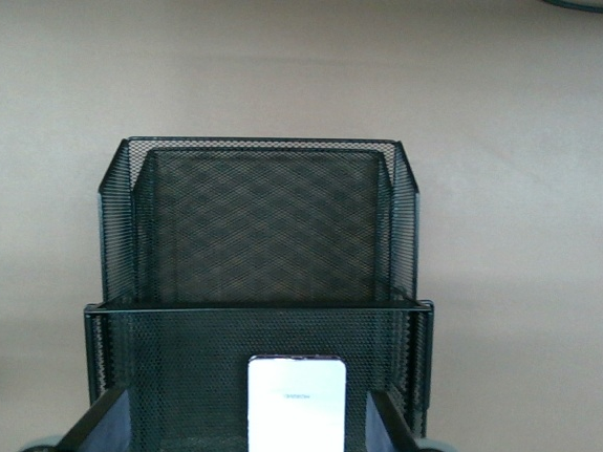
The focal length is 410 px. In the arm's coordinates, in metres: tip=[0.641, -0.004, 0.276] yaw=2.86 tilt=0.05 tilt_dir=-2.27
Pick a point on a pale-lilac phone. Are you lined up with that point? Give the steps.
Pale-lilac phone: pixel (297, 409)
Where the gripper would land: (261, 290)
Error right in the picture ~ 0.028 m
Error up in the picture ~ -0.070 m
Picture right, in the arm's axes = (cos(yaw), sin(yaw)) = (cos(2.86), sin(2.86)) = (-0.961, 0.278)
Picture up, in the arm's axes = (-sin(yaw), cos(yaw)) = (-0.278, -0.961)
Move = error right * picture right + error up * picture up = 0.028 * (-0.961, 0.278) + (-0.070) * (-0.278, -0.961) = (-0.007, 0.075) m
New position = tip + move = (0.641, -0.004) + (-0.007, 0.075) = (0.634, 0.071) m
Distance to move = sqrt((-0.007)**2 + 0.075**2) = 0.075 m
Lined up (within 0.02 m)? 0.075 >= 0.02, so no
